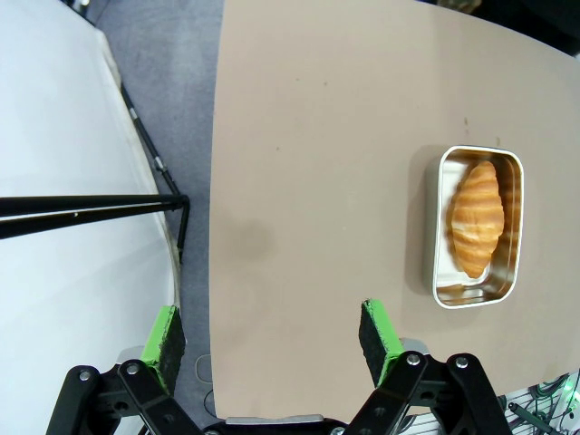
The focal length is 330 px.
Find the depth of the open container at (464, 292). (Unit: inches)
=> About 14.3 inches
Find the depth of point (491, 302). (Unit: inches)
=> About 12.8 inches
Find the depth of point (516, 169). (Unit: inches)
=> About 12.4 inches
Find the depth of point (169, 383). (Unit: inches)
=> About 4.1 inches
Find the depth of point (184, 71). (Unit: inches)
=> About 46.9 inches
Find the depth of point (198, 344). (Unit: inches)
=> About 51.3 inches
